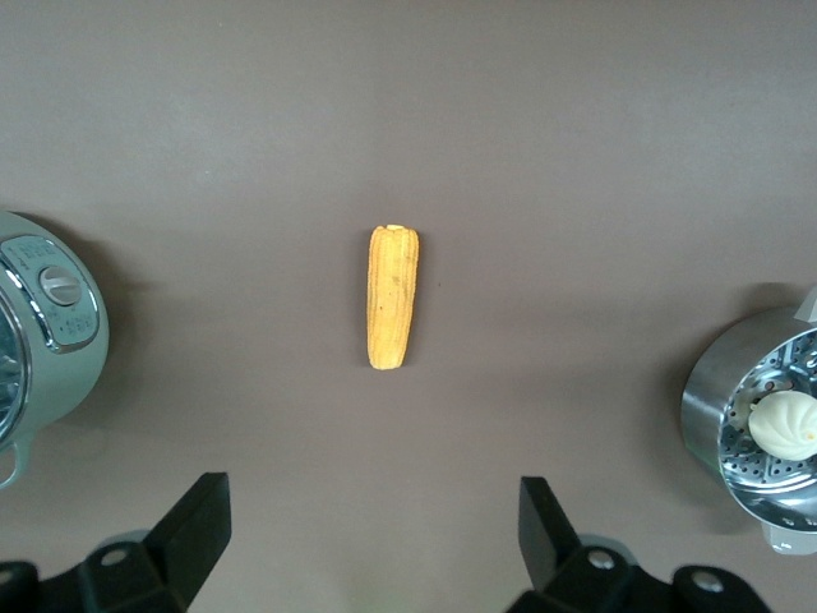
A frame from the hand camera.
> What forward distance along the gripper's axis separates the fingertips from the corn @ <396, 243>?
34.9 centimetres
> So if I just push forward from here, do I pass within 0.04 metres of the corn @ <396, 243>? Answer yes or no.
no
